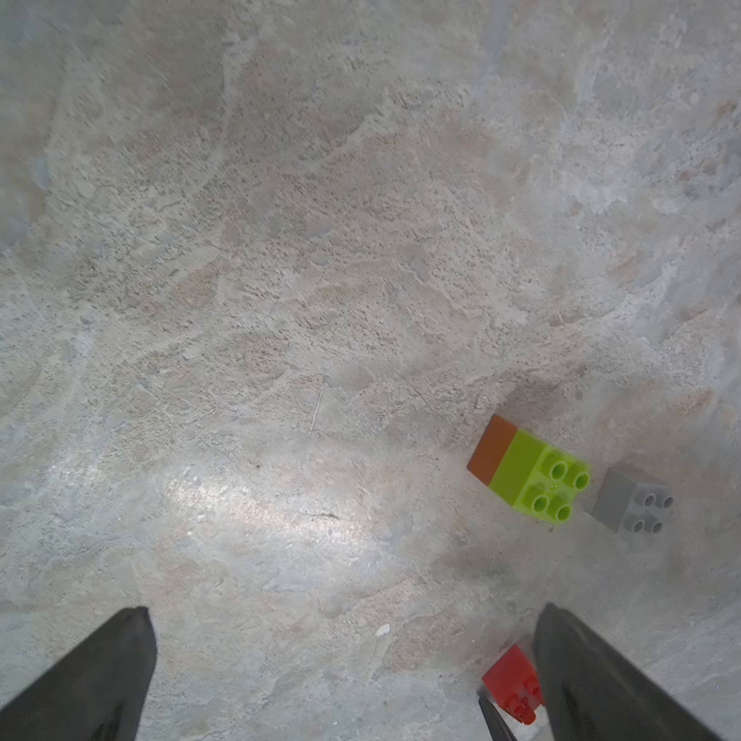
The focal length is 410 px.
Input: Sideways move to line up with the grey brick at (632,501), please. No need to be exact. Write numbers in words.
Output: One hundred sixty-nine millimetres to the right.
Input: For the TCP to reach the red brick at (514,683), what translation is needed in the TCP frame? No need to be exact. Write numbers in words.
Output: One hundred seven millimetres to the right, one hundred eighty-three millimetres down, ninety-one millimetres forward.
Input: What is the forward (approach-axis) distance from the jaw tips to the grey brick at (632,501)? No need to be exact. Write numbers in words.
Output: One hundred twenty-six millimetres.
